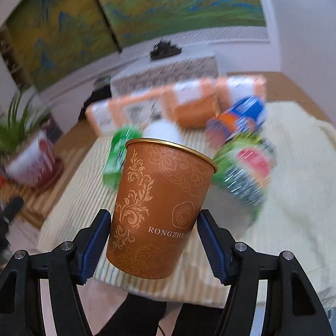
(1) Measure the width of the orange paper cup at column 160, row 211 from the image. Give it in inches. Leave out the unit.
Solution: 2.1
